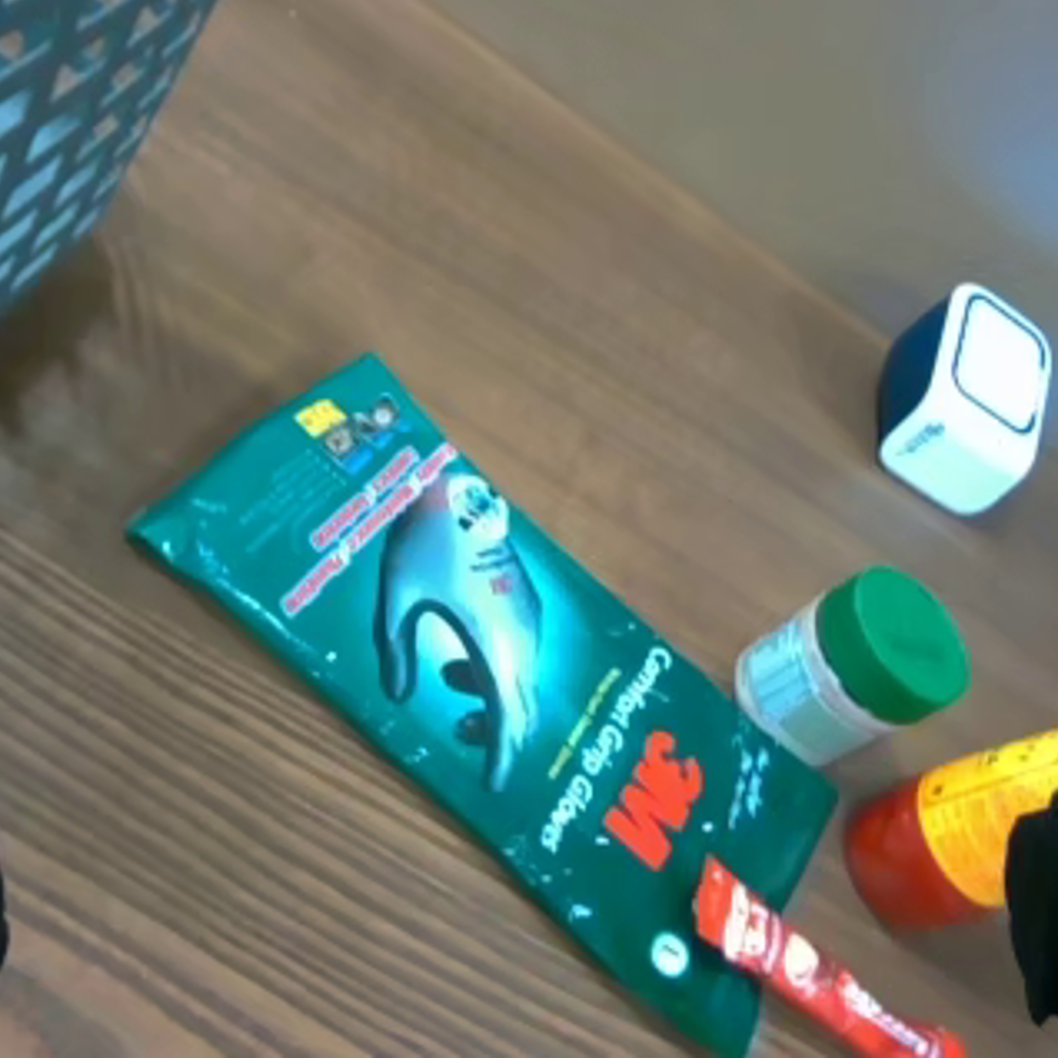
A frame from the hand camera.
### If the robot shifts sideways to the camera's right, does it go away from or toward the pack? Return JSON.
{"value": "away from"}

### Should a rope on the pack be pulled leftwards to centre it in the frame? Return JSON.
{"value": "no"}

